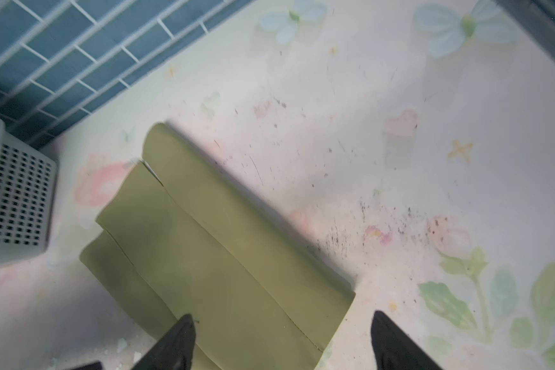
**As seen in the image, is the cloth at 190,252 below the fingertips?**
No.

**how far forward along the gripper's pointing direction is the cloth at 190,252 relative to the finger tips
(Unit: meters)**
Roughly 0.194 meters.

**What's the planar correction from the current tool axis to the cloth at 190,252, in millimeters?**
Left 130 millimeters / down 121 millimeters.

